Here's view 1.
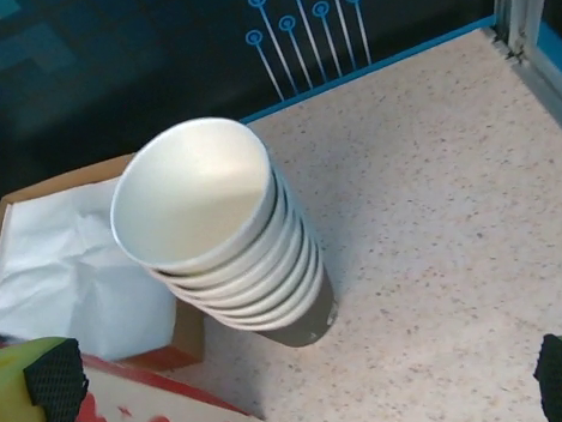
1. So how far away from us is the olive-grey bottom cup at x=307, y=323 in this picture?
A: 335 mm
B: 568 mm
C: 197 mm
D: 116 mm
A
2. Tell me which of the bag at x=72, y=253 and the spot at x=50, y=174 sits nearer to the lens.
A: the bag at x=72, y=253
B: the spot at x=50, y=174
A
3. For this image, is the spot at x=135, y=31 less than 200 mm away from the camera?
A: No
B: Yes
A
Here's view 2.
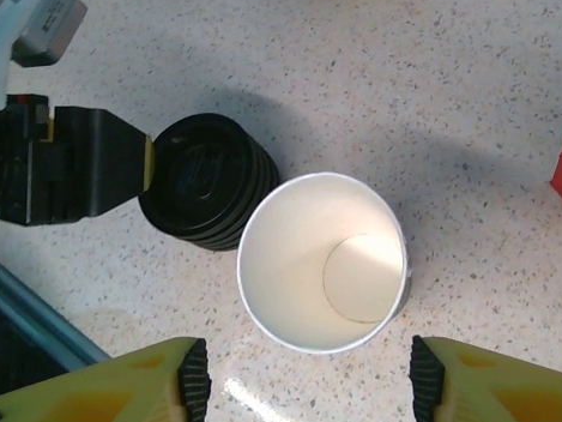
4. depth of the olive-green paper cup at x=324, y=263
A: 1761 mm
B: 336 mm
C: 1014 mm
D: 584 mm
B
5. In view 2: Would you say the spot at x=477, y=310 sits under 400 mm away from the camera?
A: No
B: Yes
B
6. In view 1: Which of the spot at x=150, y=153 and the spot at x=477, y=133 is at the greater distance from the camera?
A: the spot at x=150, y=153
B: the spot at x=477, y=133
B
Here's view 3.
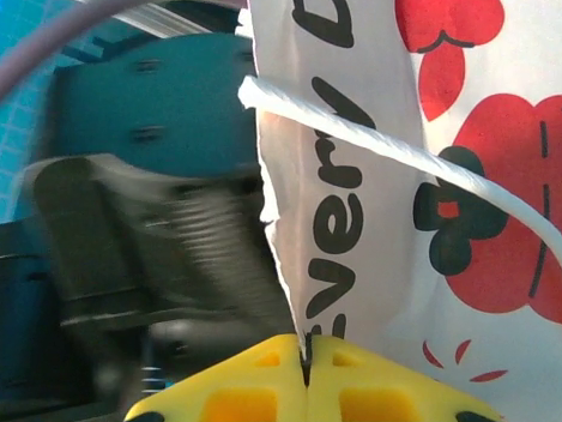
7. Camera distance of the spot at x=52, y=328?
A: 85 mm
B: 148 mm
B
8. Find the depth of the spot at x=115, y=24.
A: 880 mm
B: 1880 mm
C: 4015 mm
A
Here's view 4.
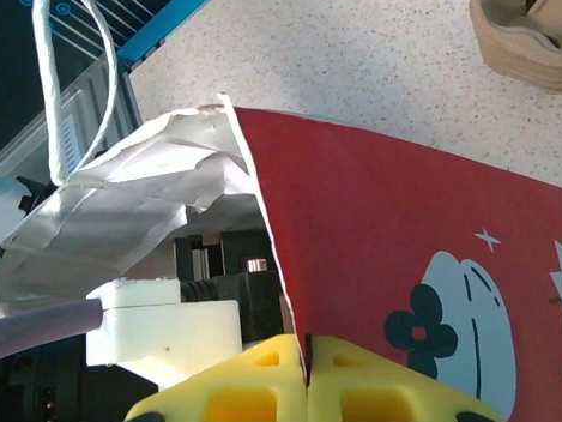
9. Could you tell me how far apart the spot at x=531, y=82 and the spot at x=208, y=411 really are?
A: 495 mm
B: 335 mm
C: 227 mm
B
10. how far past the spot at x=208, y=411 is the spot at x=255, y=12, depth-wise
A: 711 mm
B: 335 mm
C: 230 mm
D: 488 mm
D
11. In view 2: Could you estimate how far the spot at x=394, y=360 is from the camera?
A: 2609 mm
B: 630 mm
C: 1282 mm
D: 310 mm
D
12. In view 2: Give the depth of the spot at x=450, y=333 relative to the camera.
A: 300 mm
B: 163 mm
A
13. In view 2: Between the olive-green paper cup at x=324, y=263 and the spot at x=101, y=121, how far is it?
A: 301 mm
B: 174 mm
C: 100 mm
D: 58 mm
B
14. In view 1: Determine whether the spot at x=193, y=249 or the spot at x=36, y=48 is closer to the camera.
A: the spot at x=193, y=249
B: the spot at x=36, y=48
A
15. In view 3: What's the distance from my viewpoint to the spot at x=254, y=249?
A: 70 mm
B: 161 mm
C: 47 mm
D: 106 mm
D
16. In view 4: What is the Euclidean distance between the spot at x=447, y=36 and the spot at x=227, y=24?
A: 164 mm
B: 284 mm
B
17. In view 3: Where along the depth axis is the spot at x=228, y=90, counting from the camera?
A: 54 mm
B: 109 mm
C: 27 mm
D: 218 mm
B
